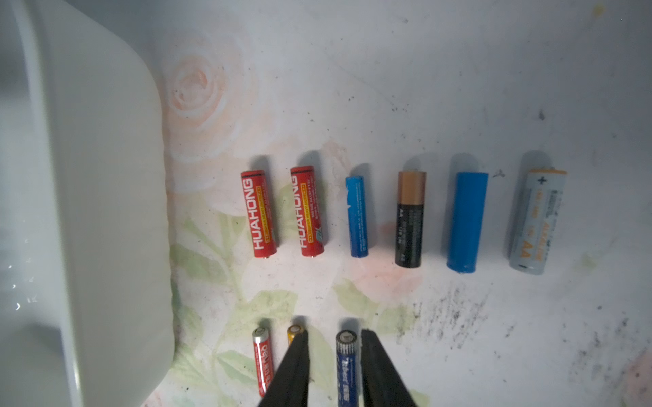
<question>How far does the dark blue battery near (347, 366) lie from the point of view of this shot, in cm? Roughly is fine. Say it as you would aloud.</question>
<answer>fourteen centimetres</answer>
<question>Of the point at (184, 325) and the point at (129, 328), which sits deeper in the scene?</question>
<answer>the point at (184, 325)</answer>
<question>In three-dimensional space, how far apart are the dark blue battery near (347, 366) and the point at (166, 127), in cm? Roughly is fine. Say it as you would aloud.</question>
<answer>eighteen centimetres</answer>
